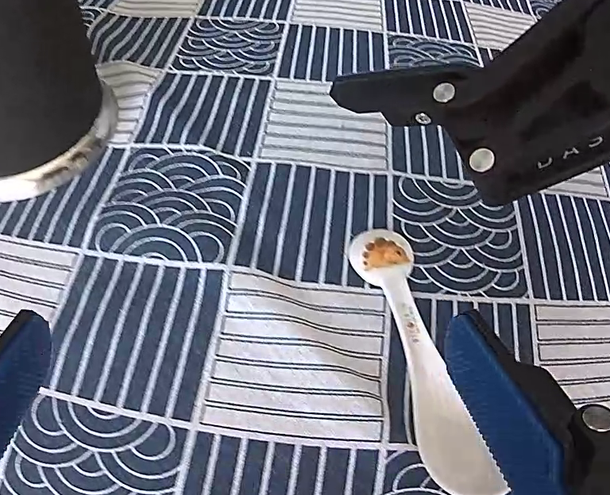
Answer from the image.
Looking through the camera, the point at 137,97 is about 28.7 centimetres away.
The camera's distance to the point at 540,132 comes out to 11.9 centimetres.
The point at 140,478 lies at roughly 17.2 centimetres from the camera.
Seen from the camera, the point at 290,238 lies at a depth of 24.0 centimetres.
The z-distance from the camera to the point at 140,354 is 20.1 centimetres.
